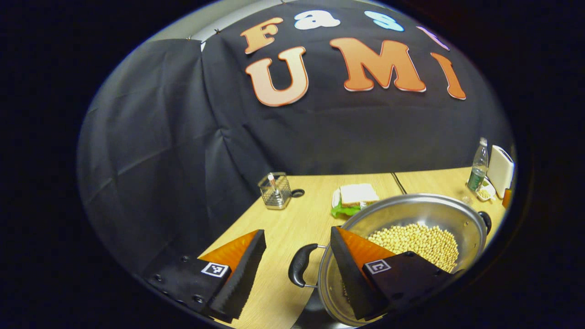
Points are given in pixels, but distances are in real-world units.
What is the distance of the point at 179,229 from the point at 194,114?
2.227ft

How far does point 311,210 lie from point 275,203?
0.124 m

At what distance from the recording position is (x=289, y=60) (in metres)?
0.460

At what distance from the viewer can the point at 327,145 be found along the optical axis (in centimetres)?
61.6

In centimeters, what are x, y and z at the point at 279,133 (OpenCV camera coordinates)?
(-5.6, -17.3, 67.6)

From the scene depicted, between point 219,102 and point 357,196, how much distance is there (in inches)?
33.22

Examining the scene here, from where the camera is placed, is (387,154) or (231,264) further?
(387,154)

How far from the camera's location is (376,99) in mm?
438

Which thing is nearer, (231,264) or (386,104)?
(231,264)

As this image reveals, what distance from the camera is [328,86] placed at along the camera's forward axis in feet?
1.575

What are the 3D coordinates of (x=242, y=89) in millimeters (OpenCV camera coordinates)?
(-244, -438, 615)

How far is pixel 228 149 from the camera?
0.748 m

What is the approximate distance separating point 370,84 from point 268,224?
66.6 cm

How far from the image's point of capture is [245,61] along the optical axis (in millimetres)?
522

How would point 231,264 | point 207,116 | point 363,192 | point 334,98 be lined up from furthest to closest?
point 207,116 → point 334,98 → point 363,192 → point 231,264

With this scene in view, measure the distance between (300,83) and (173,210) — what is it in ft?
2.857

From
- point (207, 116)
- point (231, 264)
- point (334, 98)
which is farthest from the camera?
point (207, 116)

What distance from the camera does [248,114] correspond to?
68.4 cm

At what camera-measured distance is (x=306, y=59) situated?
44.2 cm

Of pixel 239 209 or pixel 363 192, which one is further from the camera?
pixel 239 209

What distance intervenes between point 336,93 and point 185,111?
0.723 meters

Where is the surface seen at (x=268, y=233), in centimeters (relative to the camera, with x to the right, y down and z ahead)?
(-6.7, 22.6, 38.2)

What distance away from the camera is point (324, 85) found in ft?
1.587
